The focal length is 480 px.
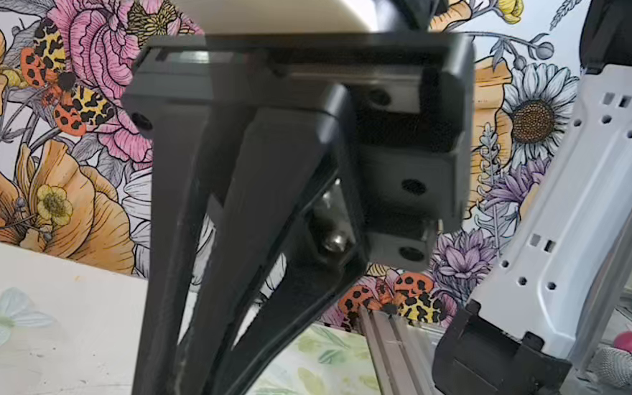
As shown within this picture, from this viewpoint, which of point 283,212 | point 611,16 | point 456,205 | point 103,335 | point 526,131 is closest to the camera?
point 283,212

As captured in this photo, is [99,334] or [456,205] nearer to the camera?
[456,205]

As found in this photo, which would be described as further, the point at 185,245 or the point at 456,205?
the point at 456,205

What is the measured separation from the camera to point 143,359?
11.1cm

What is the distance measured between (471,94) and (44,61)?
0.686m

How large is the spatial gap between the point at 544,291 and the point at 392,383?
233 millimetres

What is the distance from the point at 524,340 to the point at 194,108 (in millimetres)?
334

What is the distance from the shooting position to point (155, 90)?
0.135m

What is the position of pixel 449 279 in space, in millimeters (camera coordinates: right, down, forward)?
(184, 111, 742)

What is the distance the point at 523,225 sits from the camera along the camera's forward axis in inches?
15.96

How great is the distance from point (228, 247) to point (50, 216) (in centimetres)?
69.5

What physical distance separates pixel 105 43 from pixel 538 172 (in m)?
0.614

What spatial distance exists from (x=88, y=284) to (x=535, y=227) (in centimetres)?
49.1

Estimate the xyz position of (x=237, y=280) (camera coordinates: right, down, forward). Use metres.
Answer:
(-0.019, 0.018, 0.111)

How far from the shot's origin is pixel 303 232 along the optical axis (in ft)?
0.459

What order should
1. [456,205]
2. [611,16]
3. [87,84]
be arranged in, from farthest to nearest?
1. [87,84]
2. [611,16]
3. [456,205]

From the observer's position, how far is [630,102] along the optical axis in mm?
381

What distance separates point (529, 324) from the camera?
0.382 meters

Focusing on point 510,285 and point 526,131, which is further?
point 526,131

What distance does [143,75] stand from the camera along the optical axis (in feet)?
0.460

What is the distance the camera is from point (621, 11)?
0.370 m

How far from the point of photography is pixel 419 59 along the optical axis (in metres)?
0.123

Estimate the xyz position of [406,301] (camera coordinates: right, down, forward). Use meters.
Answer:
(0.124, 0.143, 0.741)
